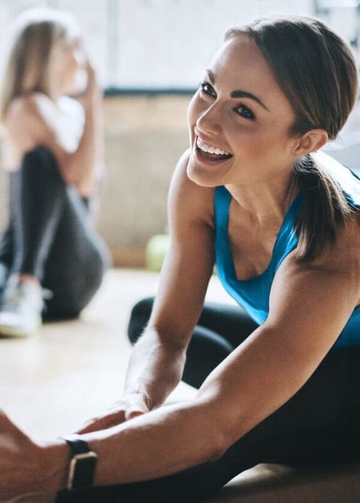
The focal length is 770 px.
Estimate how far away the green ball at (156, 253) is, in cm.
352.4
